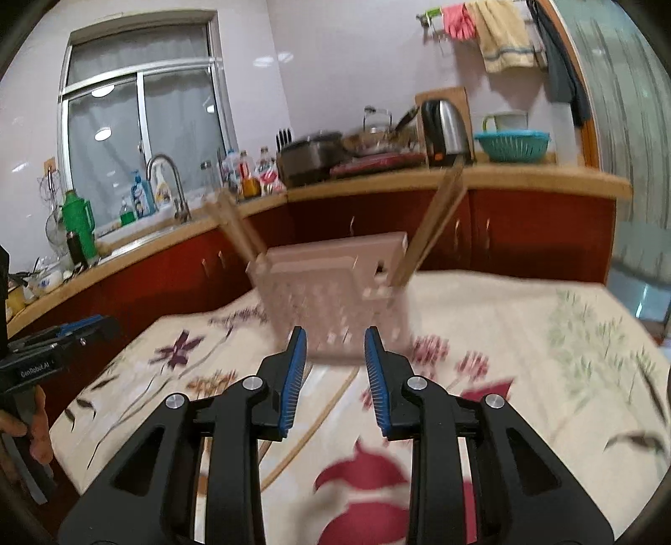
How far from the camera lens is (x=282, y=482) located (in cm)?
17.5

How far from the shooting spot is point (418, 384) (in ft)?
0.254

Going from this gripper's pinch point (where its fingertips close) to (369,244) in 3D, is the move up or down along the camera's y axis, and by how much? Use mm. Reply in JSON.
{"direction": "up", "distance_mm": 67}

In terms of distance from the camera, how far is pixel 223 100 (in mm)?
1284

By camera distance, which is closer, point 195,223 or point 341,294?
point 341,294

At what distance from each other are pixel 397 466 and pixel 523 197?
1.831 ft

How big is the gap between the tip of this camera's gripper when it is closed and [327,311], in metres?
0.159

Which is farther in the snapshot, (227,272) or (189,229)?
(227,272)

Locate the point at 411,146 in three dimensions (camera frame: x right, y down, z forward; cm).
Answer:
(31.1, -51.5, 95.5)

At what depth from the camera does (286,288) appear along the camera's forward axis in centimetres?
28.9

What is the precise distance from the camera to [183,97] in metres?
1.184

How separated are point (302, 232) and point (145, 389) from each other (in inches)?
32.79

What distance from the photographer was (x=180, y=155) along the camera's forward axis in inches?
49.49

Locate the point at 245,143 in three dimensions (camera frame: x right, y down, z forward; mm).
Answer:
(-557, -786, 1391)

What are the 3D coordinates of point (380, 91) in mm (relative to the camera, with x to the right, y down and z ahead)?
(226, -914, 1076)

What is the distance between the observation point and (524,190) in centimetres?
43.4

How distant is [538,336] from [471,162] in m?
0.612

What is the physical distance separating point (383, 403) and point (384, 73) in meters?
1.415

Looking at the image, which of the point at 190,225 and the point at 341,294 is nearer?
the point at 341,294

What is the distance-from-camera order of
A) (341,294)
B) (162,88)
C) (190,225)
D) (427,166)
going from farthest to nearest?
(162,88), (427,166), (190,225), (341,294)

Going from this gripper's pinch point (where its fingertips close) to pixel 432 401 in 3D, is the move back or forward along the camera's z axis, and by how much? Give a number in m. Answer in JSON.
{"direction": "back", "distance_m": 0.061}

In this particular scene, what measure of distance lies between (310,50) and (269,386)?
182.5 centimetres

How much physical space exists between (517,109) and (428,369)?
107.1 cm

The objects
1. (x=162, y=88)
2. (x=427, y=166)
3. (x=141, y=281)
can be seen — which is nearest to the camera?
(x=141, y=281)

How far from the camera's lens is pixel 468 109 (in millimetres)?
820

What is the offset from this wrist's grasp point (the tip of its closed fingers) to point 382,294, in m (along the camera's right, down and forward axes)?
(0.046, -0.012, 0.133)

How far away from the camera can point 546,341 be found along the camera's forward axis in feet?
0.811
